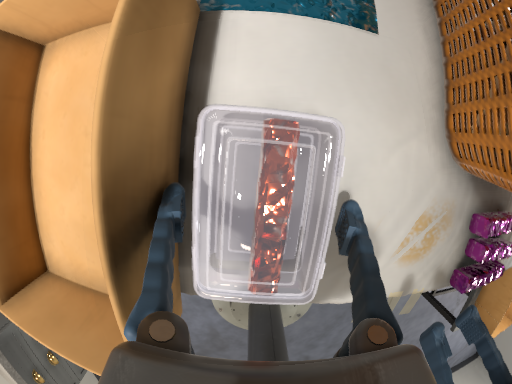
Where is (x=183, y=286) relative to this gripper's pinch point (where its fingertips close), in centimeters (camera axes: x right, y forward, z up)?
(-8.8, 4.8, -9.3)

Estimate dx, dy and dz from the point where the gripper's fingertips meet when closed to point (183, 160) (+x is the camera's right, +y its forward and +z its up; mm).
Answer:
(-73, 21, 43)

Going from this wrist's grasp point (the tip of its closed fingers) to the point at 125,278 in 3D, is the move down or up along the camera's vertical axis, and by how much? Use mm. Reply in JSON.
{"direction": "down", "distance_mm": 37}

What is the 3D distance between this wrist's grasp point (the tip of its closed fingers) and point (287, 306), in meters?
0.940

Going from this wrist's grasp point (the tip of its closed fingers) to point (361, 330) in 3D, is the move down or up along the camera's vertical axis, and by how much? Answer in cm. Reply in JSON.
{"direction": "down", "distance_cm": 3.8}

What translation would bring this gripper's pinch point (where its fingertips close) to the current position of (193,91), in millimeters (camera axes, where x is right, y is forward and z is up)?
(-64, 8, 106)

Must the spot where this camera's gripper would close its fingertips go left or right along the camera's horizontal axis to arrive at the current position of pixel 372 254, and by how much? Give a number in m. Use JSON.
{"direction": "right", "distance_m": 0.062}

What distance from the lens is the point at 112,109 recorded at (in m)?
0.082

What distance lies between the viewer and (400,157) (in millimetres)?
198

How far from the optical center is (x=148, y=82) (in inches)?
4.36

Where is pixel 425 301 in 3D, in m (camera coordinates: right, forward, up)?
(1.252, 1.157, -0.809)

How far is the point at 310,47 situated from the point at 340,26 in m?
0.046

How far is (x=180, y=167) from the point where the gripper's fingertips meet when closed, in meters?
0.088

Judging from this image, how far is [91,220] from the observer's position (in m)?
0.203

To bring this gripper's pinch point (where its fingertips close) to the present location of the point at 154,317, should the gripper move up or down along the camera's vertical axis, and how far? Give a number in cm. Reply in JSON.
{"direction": "down", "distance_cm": 3.0}

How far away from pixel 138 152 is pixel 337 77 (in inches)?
7.18

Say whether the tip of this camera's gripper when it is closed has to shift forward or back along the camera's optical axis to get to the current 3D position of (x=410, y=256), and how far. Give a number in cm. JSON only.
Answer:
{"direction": "forward", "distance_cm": 4.7}

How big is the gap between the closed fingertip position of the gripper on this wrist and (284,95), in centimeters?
10.3

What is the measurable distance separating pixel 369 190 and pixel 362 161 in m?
0.031

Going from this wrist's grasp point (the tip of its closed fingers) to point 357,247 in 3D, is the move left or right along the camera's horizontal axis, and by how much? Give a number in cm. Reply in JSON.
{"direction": "right", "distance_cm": 5.5}
